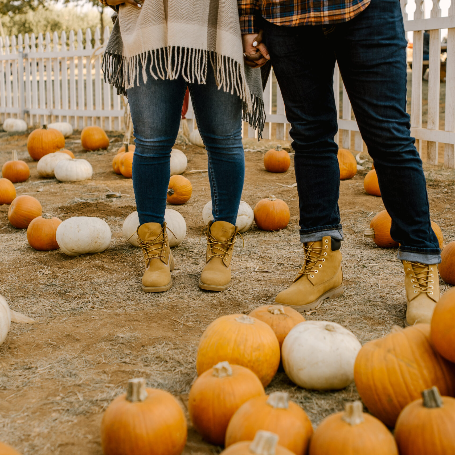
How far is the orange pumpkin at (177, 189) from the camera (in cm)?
450.8
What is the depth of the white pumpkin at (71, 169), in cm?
561.7
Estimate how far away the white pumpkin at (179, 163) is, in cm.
561.3
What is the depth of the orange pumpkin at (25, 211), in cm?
393.8
